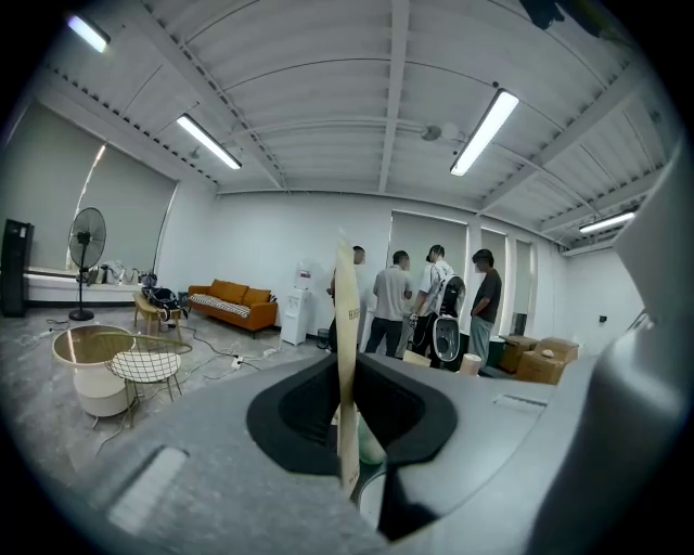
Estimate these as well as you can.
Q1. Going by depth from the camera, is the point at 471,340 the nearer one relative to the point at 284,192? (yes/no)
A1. yes

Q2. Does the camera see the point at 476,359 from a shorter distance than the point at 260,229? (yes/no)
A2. yes

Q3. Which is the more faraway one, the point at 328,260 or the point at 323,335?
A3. the point at 328,260

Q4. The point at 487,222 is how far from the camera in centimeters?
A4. around 269 centimetres

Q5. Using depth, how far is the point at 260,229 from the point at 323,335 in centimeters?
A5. around 245 centimetres

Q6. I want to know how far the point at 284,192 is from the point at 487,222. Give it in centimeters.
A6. around 430 centimetres

